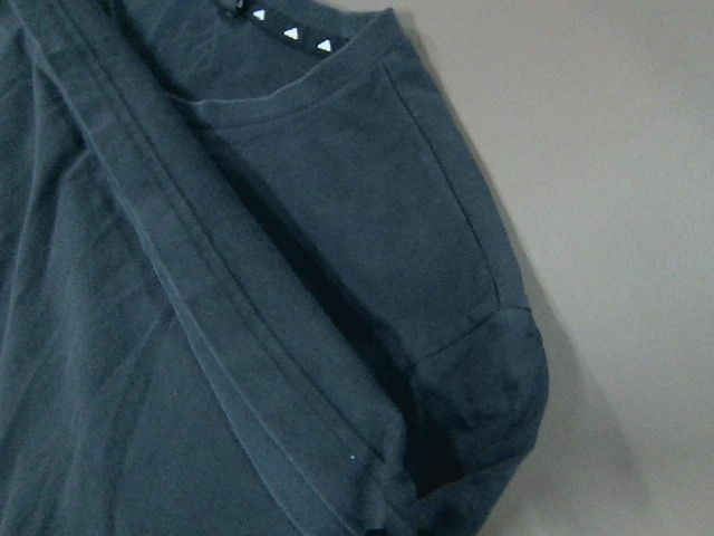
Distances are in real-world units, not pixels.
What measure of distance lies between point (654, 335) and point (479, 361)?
0.198ft

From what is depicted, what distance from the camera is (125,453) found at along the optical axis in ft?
0.70

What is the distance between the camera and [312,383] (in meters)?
0.19

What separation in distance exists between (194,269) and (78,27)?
160mm

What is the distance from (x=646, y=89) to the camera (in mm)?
198

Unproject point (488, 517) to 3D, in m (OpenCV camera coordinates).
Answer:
(0.047, 0.091, 0.186)

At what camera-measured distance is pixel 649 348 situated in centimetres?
17.9

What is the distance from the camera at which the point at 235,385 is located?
19.5 centimetres

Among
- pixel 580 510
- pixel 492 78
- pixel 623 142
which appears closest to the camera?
pixel 580 510

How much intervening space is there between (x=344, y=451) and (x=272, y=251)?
8.4 cm

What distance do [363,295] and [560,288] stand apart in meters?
0.08

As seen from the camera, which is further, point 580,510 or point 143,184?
point 143,184

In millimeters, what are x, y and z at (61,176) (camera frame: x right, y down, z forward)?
(-147, -44, 255)

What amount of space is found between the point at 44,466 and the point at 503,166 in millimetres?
229

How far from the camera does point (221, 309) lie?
0.669 feet

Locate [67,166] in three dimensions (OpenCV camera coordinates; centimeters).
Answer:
(-14.5, -4.9, 25.6)

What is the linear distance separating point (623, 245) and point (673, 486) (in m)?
0.08

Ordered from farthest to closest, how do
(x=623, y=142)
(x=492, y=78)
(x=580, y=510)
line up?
(x=492, y=78), (x=623, y=142), (x=580, y=510)

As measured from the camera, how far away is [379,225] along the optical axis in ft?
0.71

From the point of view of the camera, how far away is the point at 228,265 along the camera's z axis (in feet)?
0.69

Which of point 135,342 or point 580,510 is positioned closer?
point 580,510

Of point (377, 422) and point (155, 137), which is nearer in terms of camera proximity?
point (377, 422)

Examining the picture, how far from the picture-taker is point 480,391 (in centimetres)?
18.8
